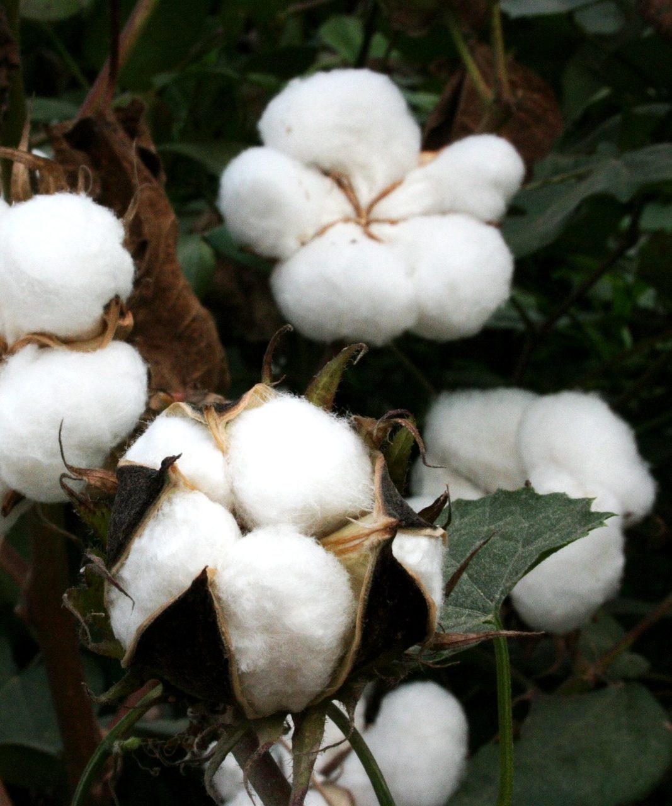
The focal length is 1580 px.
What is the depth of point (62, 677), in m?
0.371
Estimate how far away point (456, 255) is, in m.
0.396
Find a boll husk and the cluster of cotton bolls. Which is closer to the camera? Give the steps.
Boll husk: pixel (274, 568), depth ≈ 24.5 cm
Cluster of cotton bolls: pixel (371, 215), depth ≈ 42.1 cm
Comparison: 24.5 < 42.1
Closer to the camera: boll husk
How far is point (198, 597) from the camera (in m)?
0.242
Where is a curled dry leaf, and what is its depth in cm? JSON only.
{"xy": [149, 246], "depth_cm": 37.0}
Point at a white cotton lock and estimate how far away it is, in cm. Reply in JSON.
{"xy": [283, 616], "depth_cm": 24.5}
